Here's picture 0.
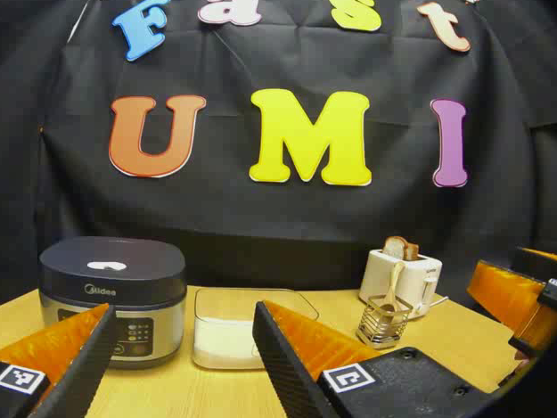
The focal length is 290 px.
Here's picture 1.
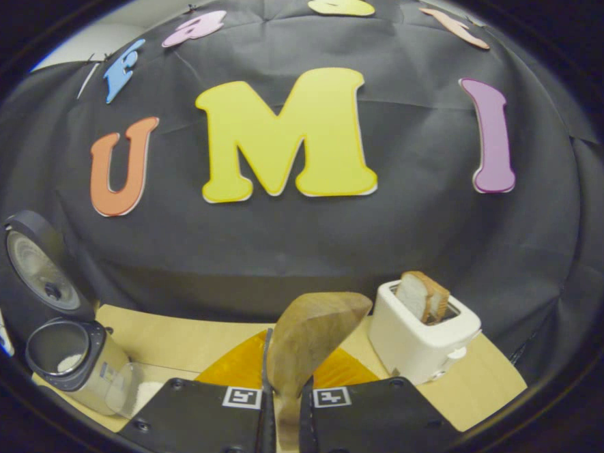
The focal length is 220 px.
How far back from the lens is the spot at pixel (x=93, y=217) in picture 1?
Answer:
19.0 inches.
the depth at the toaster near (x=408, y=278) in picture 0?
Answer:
20.5 inches.
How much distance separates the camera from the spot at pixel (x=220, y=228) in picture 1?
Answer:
18.0 inches.
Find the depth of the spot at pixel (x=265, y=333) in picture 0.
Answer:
5.1 inches.
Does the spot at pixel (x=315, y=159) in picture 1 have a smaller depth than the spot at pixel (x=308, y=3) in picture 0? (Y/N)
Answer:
Y.
